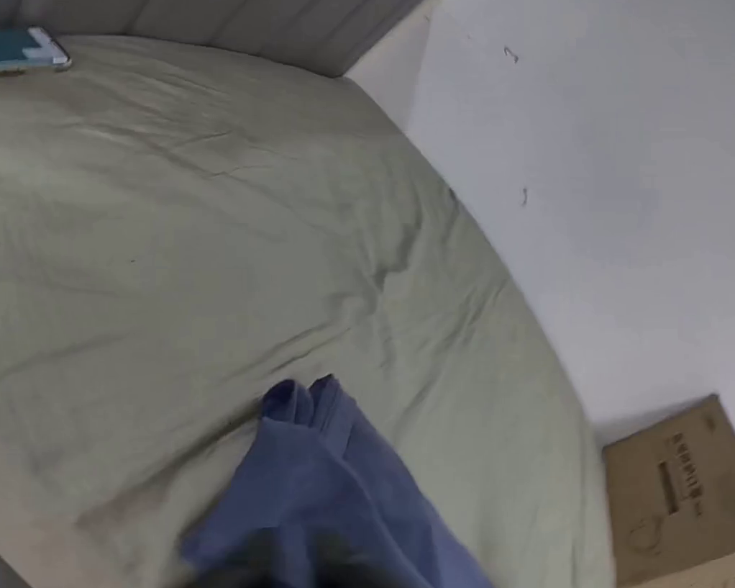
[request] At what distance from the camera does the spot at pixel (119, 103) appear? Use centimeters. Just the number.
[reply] 28.5
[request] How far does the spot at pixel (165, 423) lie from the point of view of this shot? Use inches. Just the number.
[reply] 7.0
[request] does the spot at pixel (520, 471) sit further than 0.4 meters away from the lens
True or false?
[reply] true
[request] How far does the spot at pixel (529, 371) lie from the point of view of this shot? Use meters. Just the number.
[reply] 0.804
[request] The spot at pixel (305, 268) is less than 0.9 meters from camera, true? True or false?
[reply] true
